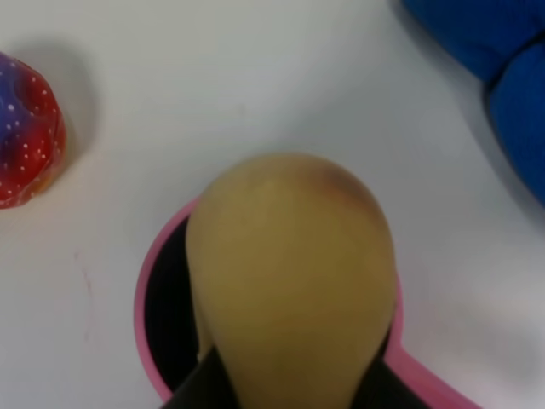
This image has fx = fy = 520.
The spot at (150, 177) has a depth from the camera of 23.2 centimeters.
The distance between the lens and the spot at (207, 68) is 24.4 centimeters.
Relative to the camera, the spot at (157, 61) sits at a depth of 24.6 centimeters.
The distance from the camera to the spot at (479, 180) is 22.9 centimeters.
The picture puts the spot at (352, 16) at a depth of 25.1 centimeters.
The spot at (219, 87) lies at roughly 24.2 centimeters from the camera.
